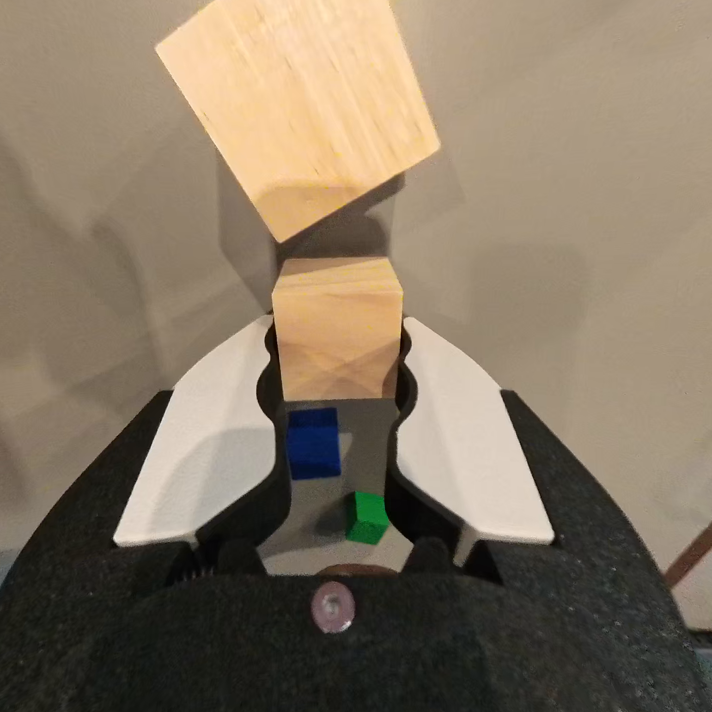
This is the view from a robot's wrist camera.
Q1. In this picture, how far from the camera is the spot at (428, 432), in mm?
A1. 82 millimeters

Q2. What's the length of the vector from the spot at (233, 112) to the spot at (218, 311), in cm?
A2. 9.4 centimeters

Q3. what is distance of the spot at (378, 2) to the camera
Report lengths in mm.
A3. 79 millimeters

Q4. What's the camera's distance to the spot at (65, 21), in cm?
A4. 11.2 centimeters

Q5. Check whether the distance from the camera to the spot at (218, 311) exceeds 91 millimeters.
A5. Yes

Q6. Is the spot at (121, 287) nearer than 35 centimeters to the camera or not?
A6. Yes

